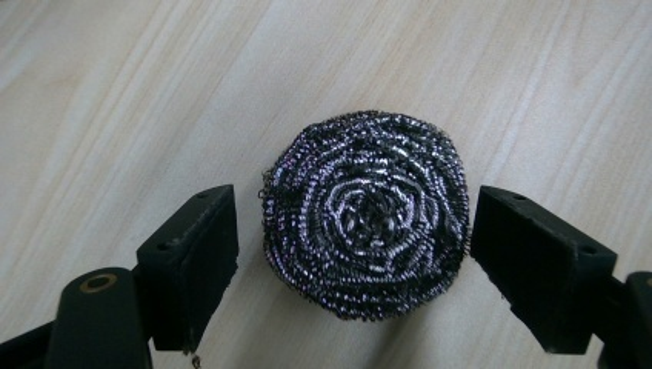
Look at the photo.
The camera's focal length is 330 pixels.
Q1. Is the camera more than 0.059 meters away from the table at x=116, y=93?
A: No
B: Yes
A1. B: Yes

Q2. Is the camera more than 0.08 meters away from the surface at x=257, y=109?
A: Yes
B: No
A2. A: Yes

Q3. Is the camera more than 0.3 meters away from the surface at x=180, y=48?
A: No
B: Yes
A3. A: No

Q4. Is the camera more than 0.078 meters away from the surface at x=226, y=59?
A: No
B: Yes
A4. B: Yes

Q5. Is the camera more than 0.19 meters away from the steel wool scourer at x=368, y=223?
A: Yes
B: No
A5. B: No

Q6. Is the camera more than 0.05 meters away from the surface at x=163, y=305?
A: No
B: Yes
A6. B: Yes

Q7. How much is the distance from the steel wool scourer at x=368, y=223 to the table at x=116, y=93?
A: 0.05 meters
B: 0.24 meters
C: 0.11 meters
D: 0.02 meters
A7. C: 0.11 meters

Q8. How far off is the surface at x=457, y=56 from whoever took this picture?
A: 0.24 meters
B: 0.13 meters
C: 0.45 meters
A8. B: 0.13 meters

